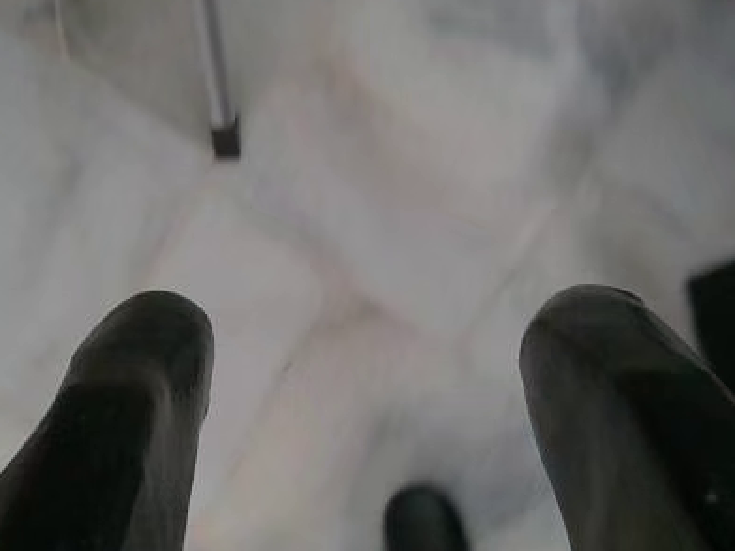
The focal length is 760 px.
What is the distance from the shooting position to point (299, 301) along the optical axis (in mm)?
623

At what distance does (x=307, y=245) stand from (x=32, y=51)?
0.294 meters

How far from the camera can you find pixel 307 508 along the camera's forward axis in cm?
60.1

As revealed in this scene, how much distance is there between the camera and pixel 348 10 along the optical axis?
2.167ft

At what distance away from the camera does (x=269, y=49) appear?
650mm

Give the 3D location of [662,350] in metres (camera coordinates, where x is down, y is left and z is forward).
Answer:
(0.008, -0.031, 0.082)

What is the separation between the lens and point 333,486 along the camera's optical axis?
0.604 meters

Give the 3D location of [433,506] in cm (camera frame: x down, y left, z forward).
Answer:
(18.1, -5.1, 59.0)

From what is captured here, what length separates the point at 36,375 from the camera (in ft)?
1.984

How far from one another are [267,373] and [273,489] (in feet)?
0.308

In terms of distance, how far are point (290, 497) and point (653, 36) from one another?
0.501 meters

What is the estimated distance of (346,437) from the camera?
61.0 cm

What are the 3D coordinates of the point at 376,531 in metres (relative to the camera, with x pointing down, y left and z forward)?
(0.206, -0.007, 0.605)

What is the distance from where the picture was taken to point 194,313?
4.27 inches

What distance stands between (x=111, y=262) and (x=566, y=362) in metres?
0.579

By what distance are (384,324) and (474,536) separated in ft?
0.606

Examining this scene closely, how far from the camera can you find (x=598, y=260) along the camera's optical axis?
2.105 feet

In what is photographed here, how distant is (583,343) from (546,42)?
0.631 metres
